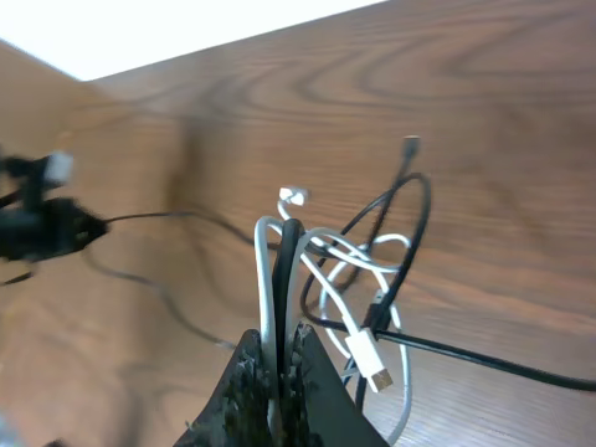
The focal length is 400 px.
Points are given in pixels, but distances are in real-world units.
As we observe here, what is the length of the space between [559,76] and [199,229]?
0.464 m

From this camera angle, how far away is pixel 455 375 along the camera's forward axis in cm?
36.3

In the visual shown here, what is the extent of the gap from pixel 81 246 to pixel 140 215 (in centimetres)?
21.7

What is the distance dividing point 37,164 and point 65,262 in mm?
427

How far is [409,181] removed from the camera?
430 mm

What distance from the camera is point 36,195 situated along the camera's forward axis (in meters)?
0.450

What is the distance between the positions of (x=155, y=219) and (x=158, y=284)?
11.5 centimetres

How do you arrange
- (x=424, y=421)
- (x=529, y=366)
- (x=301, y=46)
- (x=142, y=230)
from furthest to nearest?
(x=142, y=230) → (x=301, y=46) → (x=424, y=421) → (x=529, y=366)

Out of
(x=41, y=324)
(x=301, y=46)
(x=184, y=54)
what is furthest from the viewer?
(x=41, y=324)

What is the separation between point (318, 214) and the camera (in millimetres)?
485

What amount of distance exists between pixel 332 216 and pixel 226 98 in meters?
0.295

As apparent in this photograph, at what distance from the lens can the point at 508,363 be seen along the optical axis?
13.51 inches

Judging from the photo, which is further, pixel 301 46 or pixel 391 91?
pixel 301 46

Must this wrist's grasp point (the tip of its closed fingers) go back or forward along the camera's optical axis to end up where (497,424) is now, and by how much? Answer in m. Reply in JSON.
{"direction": "forward", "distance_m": 0.243}

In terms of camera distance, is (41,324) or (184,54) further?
(41,324)

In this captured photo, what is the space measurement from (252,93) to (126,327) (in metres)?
0.427

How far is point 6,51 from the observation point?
0.850 metres

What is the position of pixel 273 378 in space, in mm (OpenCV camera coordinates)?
(-5, 28, 74)

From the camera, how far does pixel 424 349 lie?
0.382 meters

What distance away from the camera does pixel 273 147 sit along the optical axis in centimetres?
55.1

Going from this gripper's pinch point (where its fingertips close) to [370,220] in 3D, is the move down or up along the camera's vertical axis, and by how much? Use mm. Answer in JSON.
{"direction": "up", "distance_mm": 38}

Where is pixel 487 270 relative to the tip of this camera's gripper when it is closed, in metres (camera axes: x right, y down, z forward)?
(0.174, 0.007, 0.274)

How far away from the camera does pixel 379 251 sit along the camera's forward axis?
430mm

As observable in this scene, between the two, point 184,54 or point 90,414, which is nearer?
point 90,414

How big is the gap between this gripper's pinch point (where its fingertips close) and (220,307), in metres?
0.459

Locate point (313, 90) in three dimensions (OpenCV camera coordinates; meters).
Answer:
(0.020, -0.177, 0.537)

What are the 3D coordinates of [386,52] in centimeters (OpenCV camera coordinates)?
(10.5, -20.3, 48.5)
